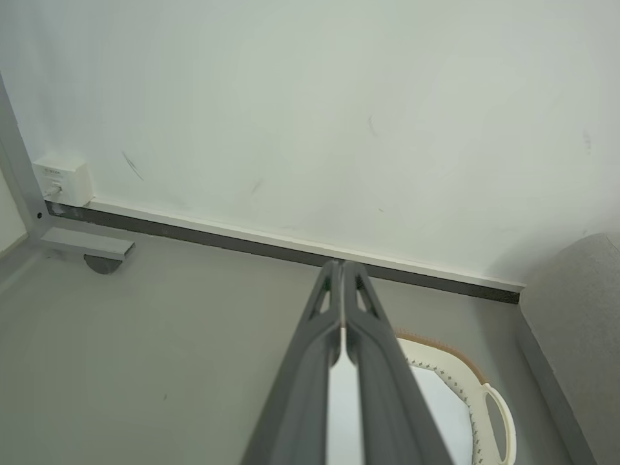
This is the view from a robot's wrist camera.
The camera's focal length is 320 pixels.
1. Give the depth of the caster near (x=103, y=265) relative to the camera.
around 66.6 cm
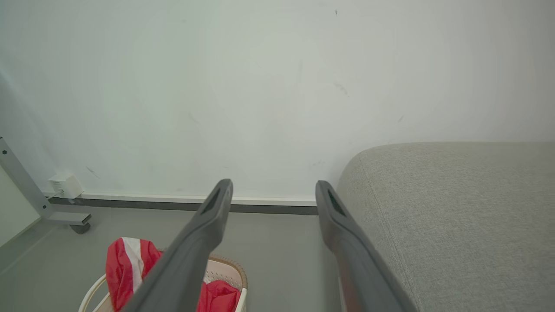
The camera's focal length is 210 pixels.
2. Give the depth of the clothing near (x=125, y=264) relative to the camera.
around 43.2 cm
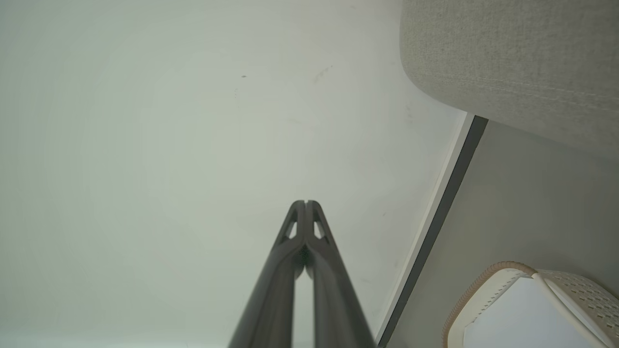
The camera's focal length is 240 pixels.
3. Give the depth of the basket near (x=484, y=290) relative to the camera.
around 38.1 cm
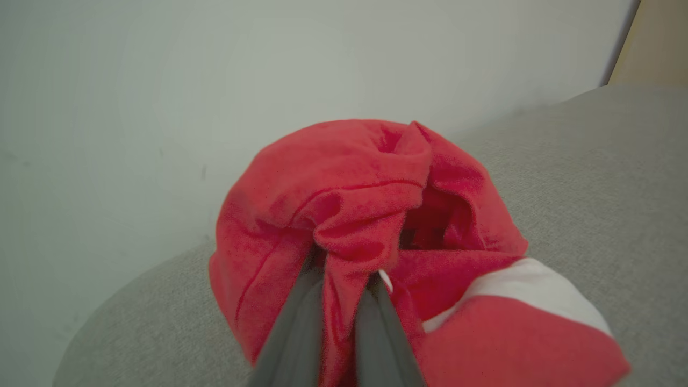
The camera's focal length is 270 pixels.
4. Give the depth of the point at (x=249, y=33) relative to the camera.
around 26.0 cm
